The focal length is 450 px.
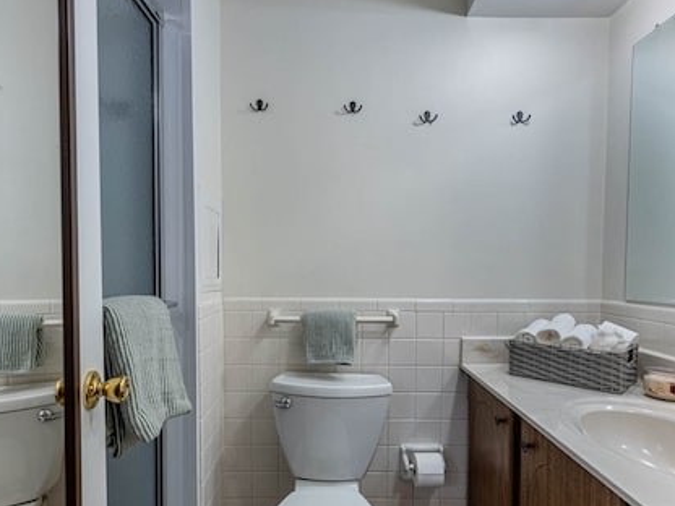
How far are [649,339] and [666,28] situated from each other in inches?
41.4

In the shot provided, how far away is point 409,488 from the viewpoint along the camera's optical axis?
5.75 ft

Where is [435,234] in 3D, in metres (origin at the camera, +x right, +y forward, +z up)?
(0.40, 1.82, 0.07)

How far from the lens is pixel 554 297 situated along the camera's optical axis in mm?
1810

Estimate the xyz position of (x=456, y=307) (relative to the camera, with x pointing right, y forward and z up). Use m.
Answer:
(0.48, 1.79, -0.23)

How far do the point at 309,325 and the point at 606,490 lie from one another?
3.55ft

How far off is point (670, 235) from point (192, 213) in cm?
159

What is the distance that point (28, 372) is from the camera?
71 cm

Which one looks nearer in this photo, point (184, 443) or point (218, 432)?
point (184, 443)

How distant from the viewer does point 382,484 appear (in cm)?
175

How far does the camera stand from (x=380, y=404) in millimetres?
1596

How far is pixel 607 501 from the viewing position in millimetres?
831

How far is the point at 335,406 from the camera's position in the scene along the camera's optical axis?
1557mm

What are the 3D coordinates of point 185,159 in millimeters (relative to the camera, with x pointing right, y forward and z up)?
(-485, 1463, 292)

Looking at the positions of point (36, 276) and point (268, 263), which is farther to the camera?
point (268, 263)

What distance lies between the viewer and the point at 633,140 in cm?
168

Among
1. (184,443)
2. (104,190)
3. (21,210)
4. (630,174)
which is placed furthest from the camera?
(630,174)

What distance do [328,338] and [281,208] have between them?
1.82ft

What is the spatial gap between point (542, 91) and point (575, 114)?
0.16m

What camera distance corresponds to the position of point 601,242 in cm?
182

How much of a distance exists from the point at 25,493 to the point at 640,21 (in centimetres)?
224

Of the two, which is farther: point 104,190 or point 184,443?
point 184,443

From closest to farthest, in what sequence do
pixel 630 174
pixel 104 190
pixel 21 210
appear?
pixel 21 210
pixel 104 190
pixel 630 174
